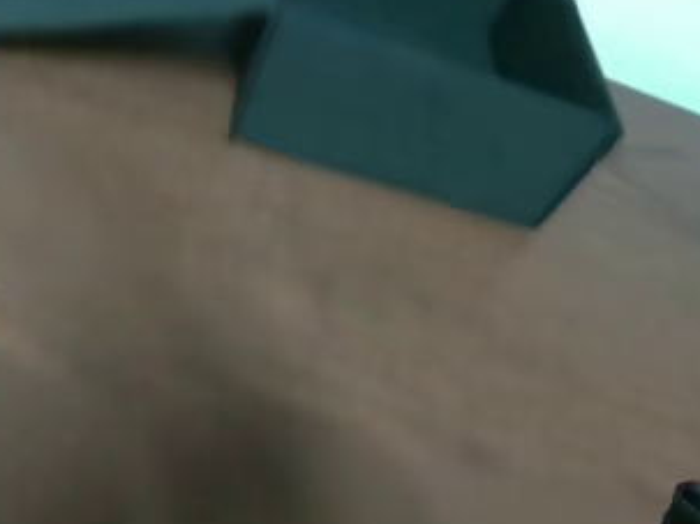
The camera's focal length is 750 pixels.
Prompt: What's the depth to the spot at pixel (668, 250)?
Response: about 0.48 meters

Prompt: How far back from the lens is the spot at pixel (648, 56)?
Response: about 0.59 meters

Prompt: Give an estimate of the distance between the spot at pixel (174, 504) and the spot at pixel (271, 91).
Response: about 0.20 meters

Prompt: Depth reading at the spot at pixel (271, 91)?
Response: about 0.36 meters

Prompt: What's the depth of the spot at pixel (174, 504) in this frame?
Response: about 0.26 meters

Prompt: how far apart the spot at pixel (449, 460) and the spot at pixel (412, 236)
Response: about 0.12 meters

Prompt: For the log: distance between the spot at pixel (668, 250) and the spot at pixel (648, 56)?
Response: about 0.19 meters

